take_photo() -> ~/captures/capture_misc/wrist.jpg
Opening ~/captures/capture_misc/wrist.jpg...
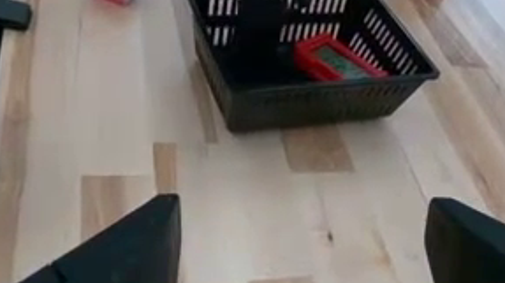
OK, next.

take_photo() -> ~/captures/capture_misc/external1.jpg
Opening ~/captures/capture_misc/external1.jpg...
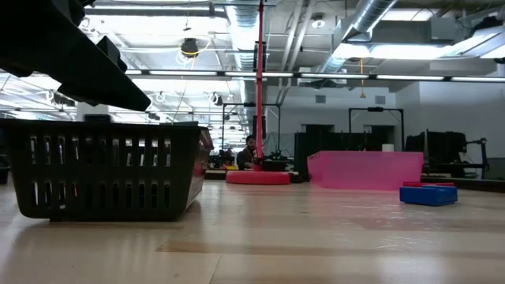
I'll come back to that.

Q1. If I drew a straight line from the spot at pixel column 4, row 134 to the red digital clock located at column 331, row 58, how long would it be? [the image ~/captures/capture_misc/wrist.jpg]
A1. My estimate is 228 millimeters.

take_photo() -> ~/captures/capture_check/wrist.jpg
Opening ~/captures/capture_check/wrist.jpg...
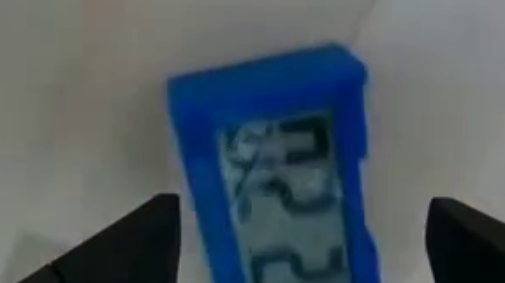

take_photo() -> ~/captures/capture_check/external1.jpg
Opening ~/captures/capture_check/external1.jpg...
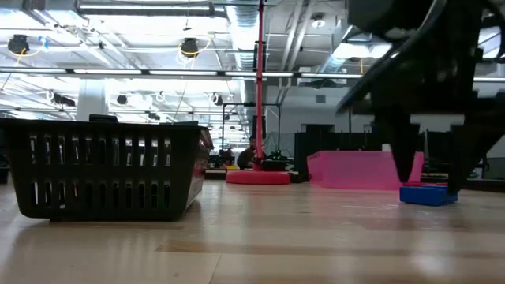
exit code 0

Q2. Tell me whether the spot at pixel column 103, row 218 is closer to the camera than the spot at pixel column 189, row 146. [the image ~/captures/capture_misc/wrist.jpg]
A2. yes

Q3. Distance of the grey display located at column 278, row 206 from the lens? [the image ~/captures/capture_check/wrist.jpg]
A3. About 103 millimeters from the camera.

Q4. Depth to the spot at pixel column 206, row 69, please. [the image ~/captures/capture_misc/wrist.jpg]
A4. Its depth is about 393 millimeters.

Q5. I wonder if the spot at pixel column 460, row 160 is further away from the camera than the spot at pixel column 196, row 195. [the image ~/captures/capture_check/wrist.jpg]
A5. yes

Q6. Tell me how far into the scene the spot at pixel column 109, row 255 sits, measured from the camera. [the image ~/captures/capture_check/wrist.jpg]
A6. Around 79 millimeters.

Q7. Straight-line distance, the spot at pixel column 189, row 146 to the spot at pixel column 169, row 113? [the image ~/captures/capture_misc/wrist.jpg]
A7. Just about 31 millimeters.

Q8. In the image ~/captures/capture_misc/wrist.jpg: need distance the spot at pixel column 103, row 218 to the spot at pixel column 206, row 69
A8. Around 130 millimeters, point to point.

